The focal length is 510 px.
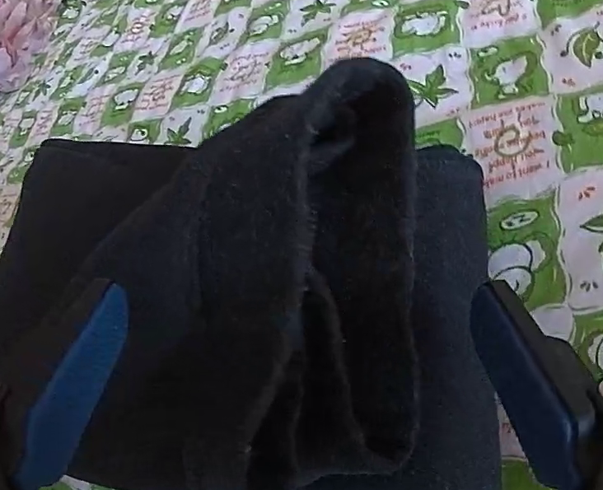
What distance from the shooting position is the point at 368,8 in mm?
277

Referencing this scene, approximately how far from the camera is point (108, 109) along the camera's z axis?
374mm

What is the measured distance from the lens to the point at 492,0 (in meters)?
0.230

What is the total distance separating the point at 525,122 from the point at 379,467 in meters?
0.142

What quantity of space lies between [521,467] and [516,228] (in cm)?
8.5

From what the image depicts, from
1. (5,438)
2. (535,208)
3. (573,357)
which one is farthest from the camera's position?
(535,208)

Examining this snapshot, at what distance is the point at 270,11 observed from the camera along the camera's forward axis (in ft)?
1.067

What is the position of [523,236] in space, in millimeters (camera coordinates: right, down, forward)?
(79, -1, 169)

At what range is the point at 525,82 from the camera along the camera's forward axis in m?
0.201

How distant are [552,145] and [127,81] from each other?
33.6cm

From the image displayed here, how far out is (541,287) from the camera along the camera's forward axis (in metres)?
0.159

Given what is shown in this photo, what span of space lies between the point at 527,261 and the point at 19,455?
0.526ft

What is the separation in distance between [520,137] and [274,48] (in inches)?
7.14

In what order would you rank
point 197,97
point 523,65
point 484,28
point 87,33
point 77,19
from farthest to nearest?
point 77,19 → point 87,33 → point 197,97 → point 484,28 → point 523,65

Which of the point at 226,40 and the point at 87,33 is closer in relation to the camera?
the point at 226,40

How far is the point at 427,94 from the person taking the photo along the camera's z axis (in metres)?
0.230

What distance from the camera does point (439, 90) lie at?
0.744 feet

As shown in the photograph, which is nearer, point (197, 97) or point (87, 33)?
point (197, 97)

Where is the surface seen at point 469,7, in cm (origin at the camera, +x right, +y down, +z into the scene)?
(9.2, -12.4, 23.8)

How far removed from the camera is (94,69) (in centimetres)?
42.0

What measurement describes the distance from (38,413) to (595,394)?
9.3 cm

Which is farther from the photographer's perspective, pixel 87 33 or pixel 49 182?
pixel 87 33

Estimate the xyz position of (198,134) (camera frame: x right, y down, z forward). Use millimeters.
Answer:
(-63, -67, 300)
